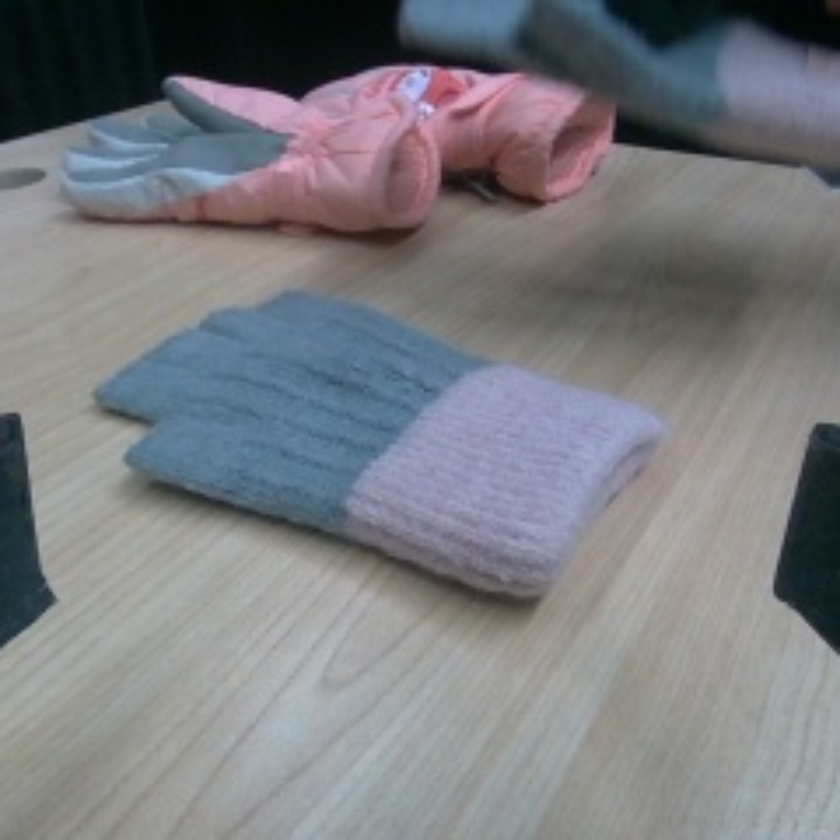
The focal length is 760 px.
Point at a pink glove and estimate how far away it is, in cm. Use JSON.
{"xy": [519, 127], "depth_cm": 36.7}
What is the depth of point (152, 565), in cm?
18.6
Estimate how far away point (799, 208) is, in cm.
38.0
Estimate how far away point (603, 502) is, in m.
0.19
